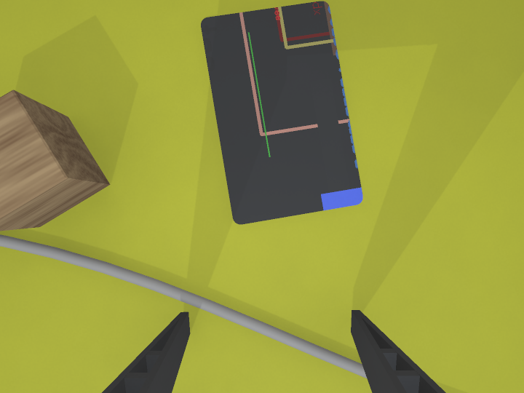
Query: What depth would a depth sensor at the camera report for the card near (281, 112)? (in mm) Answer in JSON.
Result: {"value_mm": 136}
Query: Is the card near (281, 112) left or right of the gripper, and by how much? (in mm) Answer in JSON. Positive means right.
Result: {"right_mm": 4}
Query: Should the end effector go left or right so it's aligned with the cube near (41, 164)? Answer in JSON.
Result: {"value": "left"}
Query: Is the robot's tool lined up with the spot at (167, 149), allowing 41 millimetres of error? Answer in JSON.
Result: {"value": false}
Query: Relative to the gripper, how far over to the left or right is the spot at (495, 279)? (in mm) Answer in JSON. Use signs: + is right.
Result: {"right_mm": 94}
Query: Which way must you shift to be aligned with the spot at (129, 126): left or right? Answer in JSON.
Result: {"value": "left"}
